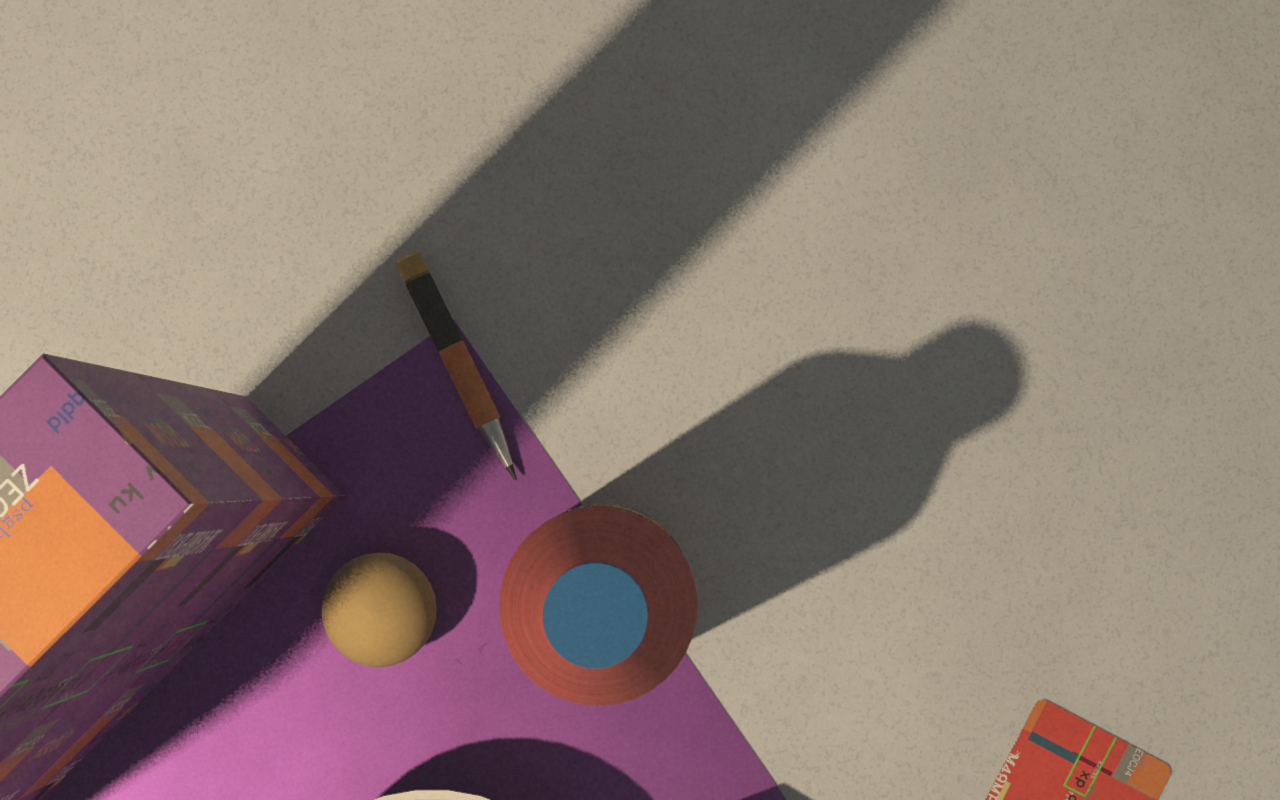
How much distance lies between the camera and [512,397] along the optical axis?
866 mm

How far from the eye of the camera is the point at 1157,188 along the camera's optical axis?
0.869 metres

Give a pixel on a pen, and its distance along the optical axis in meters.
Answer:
[454, 354], 0.856 meters

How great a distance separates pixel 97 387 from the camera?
596 mm

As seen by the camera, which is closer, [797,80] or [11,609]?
[11,609]

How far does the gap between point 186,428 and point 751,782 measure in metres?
0.285

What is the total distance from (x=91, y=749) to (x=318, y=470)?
12.8 cm

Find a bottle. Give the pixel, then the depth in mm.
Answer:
[598,605], 688 mm

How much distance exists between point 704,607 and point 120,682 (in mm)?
215

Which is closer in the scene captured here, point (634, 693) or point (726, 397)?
point (634, 693)

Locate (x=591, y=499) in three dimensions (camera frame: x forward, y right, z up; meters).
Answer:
(0.865, -0.017, -0.036)

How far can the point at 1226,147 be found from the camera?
34.22 inches

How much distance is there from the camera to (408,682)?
0.862m

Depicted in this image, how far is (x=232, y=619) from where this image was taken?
0.863 meters

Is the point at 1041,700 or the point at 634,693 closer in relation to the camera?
the point at 634,693

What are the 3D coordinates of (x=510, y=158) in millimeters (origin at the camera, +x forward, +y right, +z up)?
(869, -47, 87)

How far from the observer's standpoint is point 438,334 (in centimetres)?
85.7

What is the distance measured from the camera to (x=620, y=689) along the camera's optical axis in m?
0.731

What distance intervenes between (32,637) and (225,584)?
208mm
